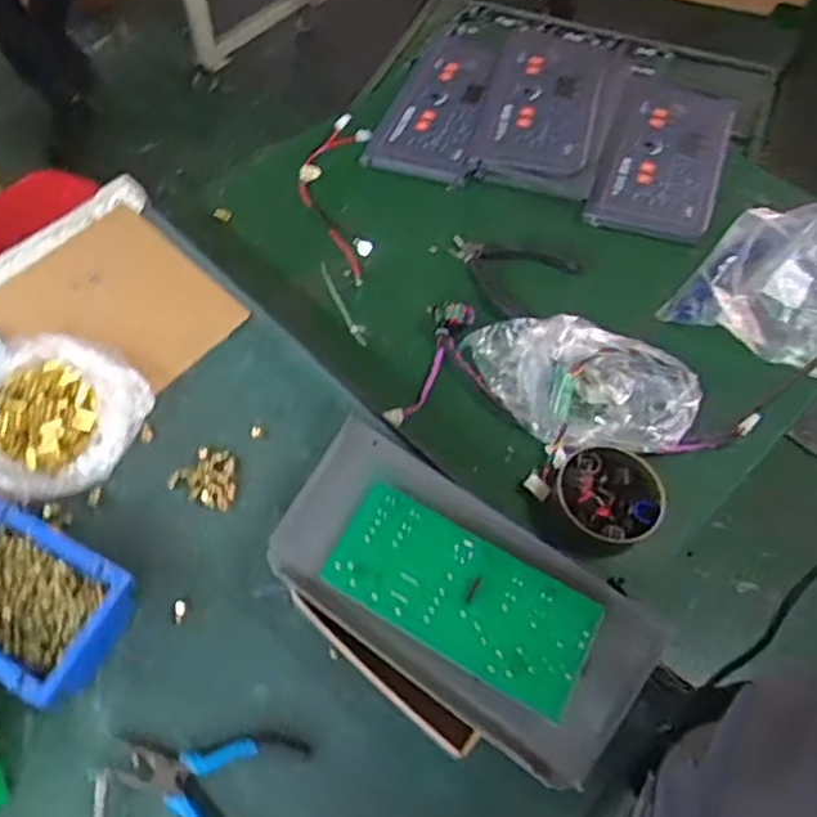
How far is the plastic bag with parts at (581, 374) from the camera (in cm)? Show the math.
Opposite edges: (461, 341), (688, 431)
Actual span ≈ 25.9 cm
Span in the image = sqrt((688 - 461)^2 + (431 - 341)^2) = 244 px
Focal length ≈ 720 px
Distance = focal length * actual span / span in the image = 720 * 25.9 / 244 = 76.4 cm
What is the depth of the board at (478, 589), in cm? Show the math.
Opposite edges: (344, 529), (584, 667)
Actual span ≈ 21.0 cm
Span in the image = sqrt((584 - 344)^2 + (667 - 529)^2) = 277 px
Distance = focal length * actual span / span in the image = 720 * 21.0 / 277 = 54.6 cm
